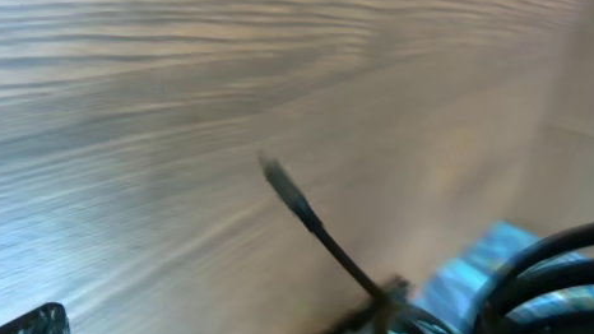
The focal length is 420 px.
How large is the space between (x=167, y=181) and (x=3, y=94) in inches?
3.88

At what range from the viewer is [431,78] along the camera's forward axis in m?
0.427

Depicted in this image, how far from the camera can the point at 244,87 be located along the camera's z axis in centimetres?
26.5

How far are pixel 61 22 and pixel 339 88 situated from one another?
0.206 m

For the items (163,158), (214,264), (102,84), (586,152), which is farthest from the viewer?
(586,152)

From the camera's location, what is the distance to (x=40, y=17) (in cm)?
17.3

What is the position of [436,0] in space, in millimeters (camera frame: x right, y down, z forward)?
(125, -150, 384)

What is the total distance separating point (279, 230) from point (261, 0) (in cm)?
17.6

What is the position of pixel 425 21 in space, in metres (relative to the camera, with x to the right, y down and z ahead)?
(0.114, -0.131, 0.383)

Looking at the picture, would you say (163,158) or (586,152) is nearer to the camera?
(163,158)

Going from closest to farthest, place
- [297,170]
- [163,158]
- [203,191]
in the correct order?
1. [163,158]
2. [203,191]
3. [297,170]

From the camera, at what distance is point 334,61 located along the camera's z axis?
0.316 metres

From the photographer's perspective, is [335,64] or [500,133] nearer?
[335,64]

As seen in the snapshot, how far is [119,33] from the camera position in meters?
0.199

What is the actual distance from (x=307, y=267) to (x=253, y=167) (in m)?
0.140

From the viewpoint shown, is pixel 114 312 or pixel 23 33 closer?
pixel 23 33

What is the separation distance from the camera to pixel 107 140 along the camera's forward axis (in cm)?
21.3

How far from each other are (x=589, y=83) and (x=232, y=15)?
691 mm

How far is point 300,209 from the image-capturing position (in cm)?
35.1

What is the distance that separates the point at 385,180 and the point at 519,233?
0.565 metres

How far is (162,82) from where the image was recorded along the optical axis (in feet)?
0.734

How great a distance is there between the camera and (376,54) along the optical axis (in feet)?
1.148

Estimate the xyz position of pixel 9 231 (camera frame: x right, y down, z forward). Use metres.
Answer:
(-0.140, 0.031, 0.192)
